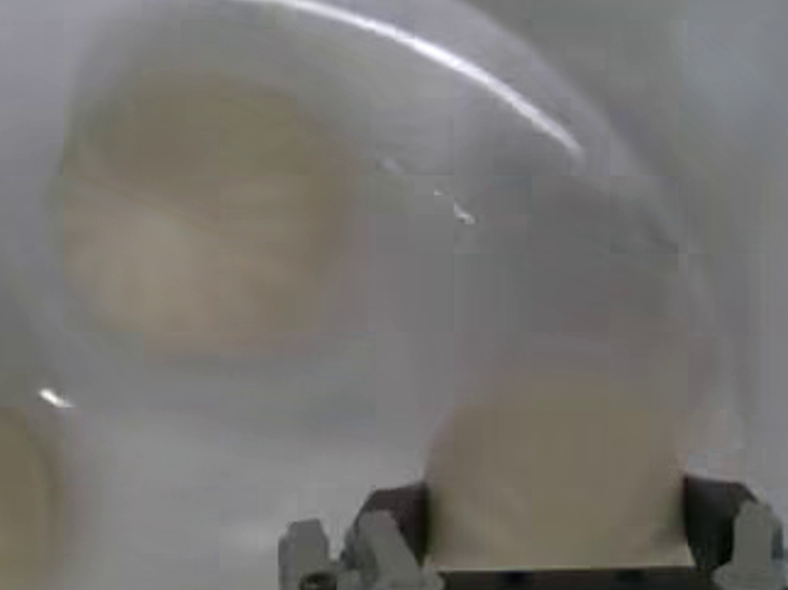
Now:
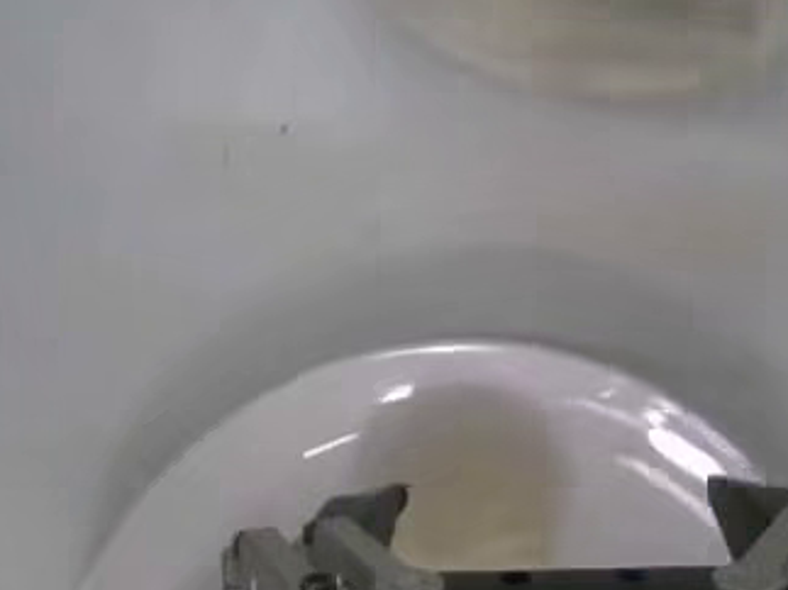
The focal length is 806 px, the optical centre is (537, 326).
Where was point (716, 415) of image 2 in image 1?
[574, 87]
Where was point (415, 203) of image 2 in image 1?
out of view
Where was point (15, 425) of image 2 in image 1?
out of view
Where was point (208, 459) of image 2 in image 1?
out of view
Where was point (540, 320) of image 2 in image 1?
out of view
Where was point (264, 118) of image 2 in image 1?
out of view
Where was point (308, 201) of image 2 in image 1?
out of view
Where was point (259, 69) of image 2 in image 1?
out of view
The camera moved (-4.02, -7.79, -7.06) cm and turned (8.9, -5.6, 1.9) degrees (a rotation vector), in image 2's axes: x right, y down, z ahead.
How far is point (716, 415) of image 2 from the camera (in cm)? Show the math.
Match in image 1: (574, 87)
Lens distortion: small
With the camera's turn undone = (574, 87) rotated by (-8.9, 5.6, -1.9) degrees = (645, 214)
Shift in y = 214 - 415 = -201 px
Pixels from centre = 214 - 326 = -112 px
Depth = (focal length * move down - pixels from centre * move ahead) / shift = (806 * (-7.79) - (-112) * (-7.06)) / (-201) = (-6278.74 - 790.72) / (-201) = -7069.46 / (-201) = 35.2 cm
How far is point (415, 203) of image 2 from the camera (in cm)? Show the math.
Match in image 1: out of view, so can't triangulate
Depth ~ 35.3 cm
